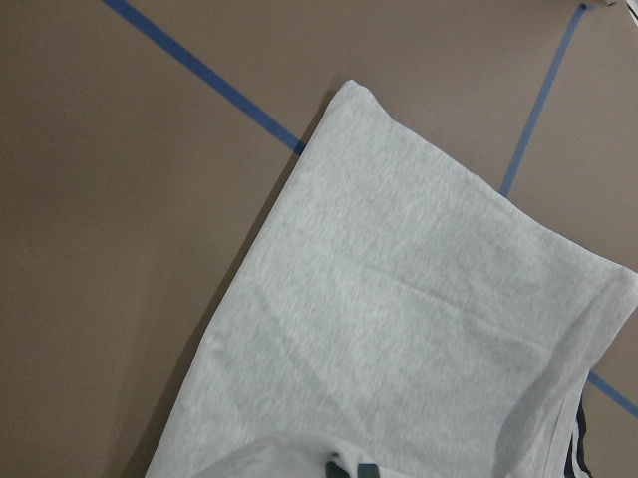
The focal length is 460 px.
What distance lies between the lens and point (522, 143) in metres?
0.436

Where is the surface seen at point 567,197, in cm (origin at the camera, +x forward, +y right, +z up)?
(45.5, 24.4, 4.3)

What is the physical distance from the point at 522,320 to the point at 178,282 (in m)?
0.294

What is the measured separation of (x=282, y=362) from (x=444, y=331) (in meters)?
0.138

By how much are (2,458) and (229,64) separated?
27.0 cm

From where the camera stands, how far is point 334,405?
0.322 metres

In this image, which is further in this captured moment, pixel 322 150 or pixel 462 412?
pixel 462 412

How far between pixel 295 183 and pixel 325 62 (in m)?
0.102

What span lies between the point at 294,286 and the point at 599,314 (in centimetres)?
32.3

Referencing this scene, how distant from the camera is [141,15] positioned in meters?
0.298

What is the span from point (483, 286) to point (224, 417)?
0.234m

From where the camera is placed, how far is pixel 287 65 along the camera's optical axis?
0.339 metres

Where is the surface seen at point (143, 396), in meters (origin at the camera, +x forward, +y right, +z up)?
(0.271, -0.103, -0.091)

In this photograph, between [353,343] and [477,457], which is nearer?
[353,343]

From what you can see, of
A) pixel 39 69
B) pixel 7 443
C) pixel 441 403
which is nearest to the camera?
pixel 7 443

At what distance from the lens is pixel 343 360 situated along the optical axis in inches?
12.94

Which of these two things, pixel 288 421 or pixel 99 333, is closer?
pixel 99 333

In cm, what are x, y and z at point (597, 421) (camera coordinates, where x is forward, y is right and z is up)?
(43.6, 26.3, -17.0)

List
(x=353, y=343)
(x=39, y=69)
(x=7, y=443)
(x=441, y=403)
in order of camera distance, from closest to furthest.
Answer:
1. (x=7, y=443)
2. (x=39, y=69)
3. (x=353, y=343)
4. (x=441, y=403)

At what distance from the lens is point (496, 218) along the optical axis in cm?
40.1

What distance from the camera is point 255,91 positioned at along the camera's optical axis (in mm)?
326

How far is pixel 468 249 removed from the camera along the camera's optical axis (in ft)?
1.270

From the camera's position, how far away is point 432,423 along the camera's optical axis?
35.4cm
